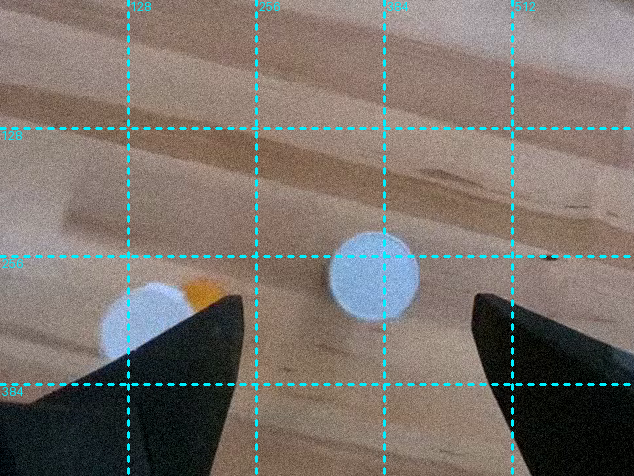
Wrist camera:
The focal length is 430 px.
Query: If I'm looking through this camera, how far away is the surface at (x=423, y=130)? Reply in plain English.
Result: The camera sees the surface at (x=423, y=130) at a depth of 18.4 centimetres.
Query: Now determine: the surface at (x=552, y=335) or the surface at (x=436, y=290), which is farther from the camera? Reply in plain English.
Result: Comparing how far the surface at (x=552, y=335) and the surface at (x=436, y=290) are from the camera, the farther is the surface at (x=436, y=290).
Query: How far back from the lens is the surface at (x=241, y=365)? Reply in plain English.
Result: The distance between the lens and the surface at (x=241, y=365) is 18.0 centimetres.
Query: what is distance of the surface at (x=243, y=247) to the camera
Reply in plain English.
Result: The surface at (x=243, y=247) lies at roughly 18.1 centimetres from the camera.
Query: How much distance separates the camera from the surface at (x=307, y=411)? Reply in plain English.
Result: The surface at (x=307, y=411) appears at a camera distance of 18.1 centimetres.
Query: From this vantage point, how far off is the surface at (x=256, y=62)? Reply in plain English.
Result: Measured from the camera, the surface at (x=256, y=62) is 18.2 centimetres away.
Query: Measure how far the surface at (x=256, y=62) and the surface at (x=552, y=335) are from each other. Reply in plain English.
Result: The straight-line distance between the surface at (x=256, y=62) and the surface at (x=552, y=335) is 15.5 centimetres.
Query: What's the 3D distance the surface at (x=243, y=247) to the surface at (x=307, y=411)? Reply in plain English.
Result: The segment joining the surface at (x=243, y=247) and the surface at (x=307, y=411) has a length of 7.4 centimetres.
